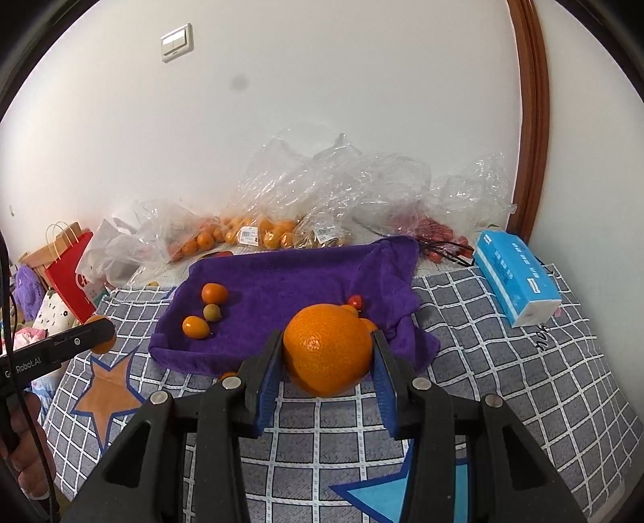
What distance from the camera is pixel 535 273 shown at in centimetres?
25.7

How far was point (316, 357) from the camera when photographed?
0.307 ft

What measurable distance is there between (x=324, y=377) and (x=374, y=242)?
0.347m

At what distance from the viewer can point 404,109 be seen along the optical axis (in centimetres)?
40.4

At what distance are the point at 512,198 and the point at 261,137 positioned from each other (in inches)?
24.53

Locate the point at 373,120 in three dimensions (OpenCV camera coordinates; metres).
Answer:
(0.094, -0.310, 0.426)

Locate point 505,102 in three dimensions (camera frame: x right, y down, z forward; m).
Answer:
(0.403, -0.388, 0.346)

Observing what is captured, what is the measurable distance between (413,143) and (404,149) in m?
0.025

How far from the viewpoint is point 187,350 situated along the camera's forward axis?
0.293 m

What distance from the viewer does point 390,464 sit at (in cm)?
17.3

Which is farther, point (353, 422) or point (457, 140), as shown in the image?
point (457, 140)

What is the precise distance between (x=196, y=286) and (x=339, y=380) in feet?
1.177

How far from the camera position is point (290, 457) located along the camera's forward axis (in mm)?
187

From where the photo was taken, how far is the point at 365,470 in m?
0.171

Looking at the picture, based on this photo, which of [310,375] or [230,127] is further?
[230,127]

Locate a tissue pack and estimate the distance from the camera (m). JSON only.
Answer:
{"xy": [517, 278], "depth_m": 0.258}

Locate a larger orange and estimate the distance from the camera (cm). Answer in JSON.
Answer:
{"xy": [327, 350], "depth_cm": 9.4}

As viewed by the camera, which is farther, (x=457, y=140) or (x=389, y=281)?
(x=457, y=140)

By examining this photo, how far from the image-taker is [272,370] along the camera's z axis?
0.084m
